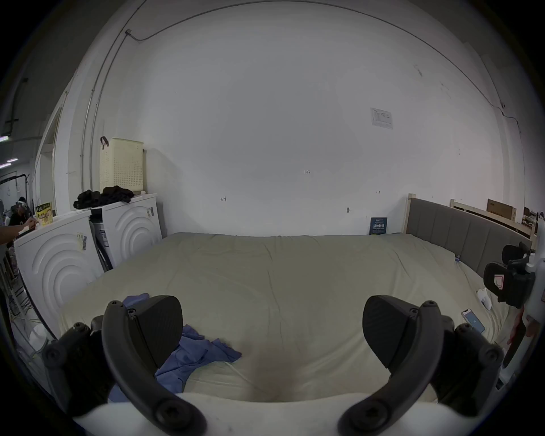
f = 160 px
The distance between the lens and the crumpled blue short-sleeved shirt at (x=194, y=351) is twenty-six centimetres.
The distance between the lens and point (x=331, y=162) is one hundred eleven centimetres.
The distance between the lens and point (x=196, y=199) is one hundred twenty-four centimetres.
